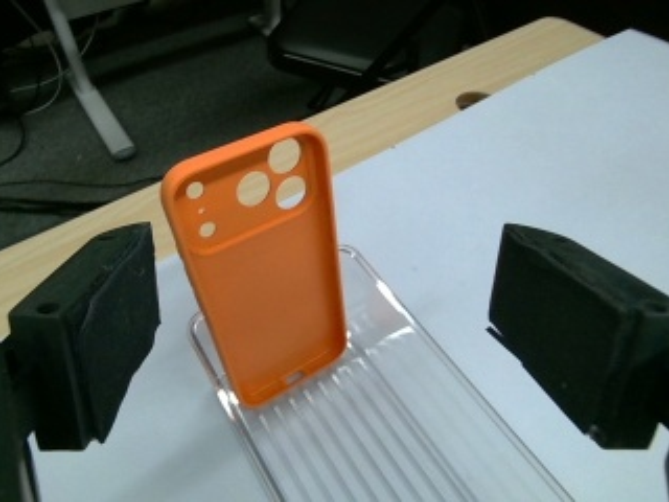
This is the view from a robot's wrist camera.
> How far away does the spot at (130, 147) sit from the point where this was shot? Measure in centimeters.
approximately 128.4cm
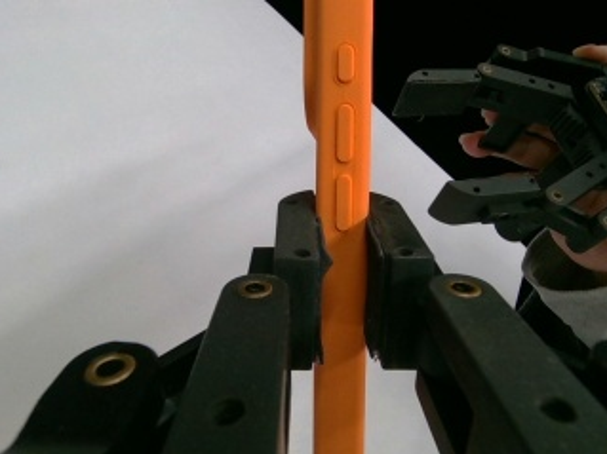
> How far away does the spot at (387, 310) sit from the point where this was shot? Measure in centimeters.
approximately 7.1cm
